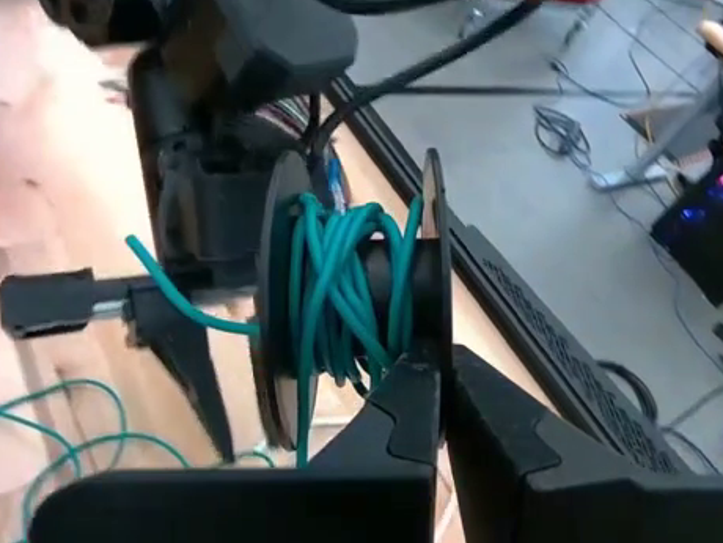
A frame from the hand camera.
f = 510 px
Between the spool at (352, 288) and the surface at (422, 449), the one closer to the camera is the surface at (422, 449).
From the lens, the surface at (183, 121) is about 9.4 inches away.
Comparing the surface at (550, 68) with the surface at (466, 164), the object at greater depth is the surface at (550, 68).
Relative to the surface at (313, 255), the surface at (184, 222) is further back by 4.0 inches.
The camera is separated from the surface at (368, 301) by 4.6 inches.
Taking depth into account, the spool at (352, 288) and the surface at (313, 255) are 0.5 inches apart.
